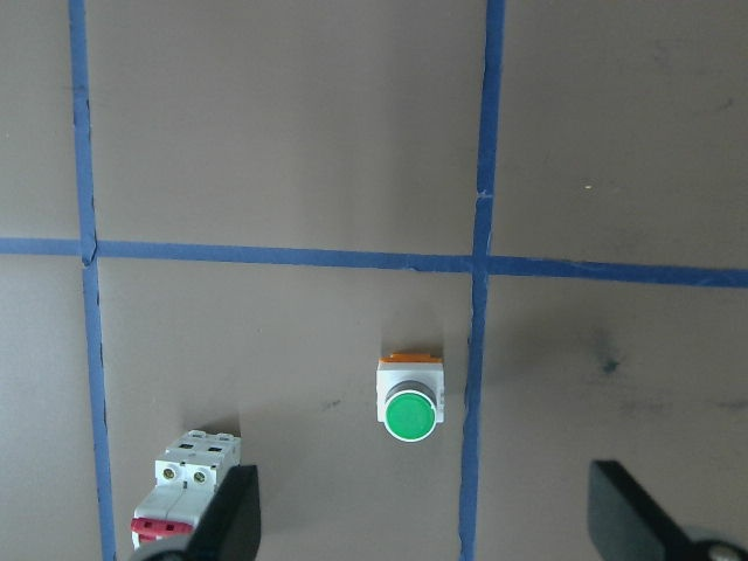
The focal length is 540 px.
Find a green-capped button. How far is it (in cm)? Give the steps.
Position in the image: (411, 415)
Edge pixels: (386, 416), (435, 416)
Apparent size = 435 - 386 = 49 px
Actual size ≈ 2.4 cm
Distance from the camera = focal length × actual size / apparent size = 540 × 2.4 / 49 = 26.4 cm
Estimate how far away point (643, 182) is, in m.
0.299
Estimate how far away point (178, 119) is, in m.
0.313
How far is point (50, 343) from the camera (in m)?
0.341
